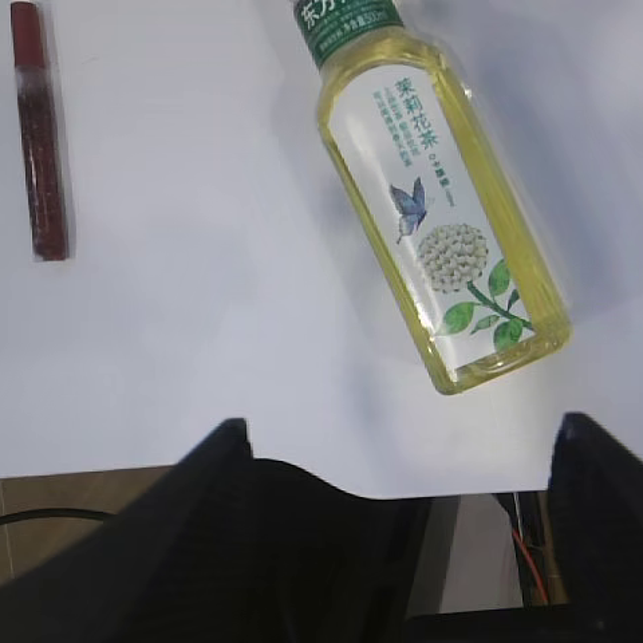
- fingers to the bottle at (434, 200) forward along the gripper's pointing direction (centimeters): 13.7
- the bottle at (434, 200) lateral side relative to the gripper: right
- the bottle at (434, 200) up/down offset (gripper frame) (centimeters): up by 0.5
